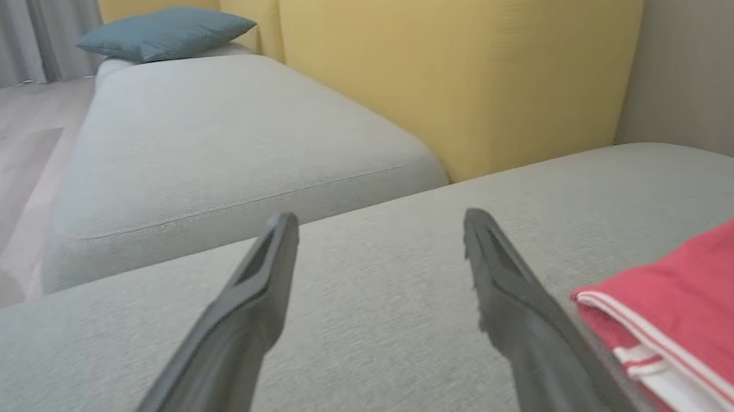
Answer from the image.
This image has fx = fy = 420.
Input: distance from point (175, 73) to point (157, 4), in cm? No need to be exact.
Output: about 161 cm
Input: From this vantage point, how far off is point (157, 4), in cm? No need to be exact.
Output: about 236 cm
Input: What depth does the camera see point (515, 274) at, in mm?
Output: about 85 mm
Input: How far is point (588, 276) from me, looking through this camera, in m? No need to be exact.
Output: about 0.30 m
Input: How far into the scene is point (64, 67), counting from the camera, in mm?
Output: about 3006 mm
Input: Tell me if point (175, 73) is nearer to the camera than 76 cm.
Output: no
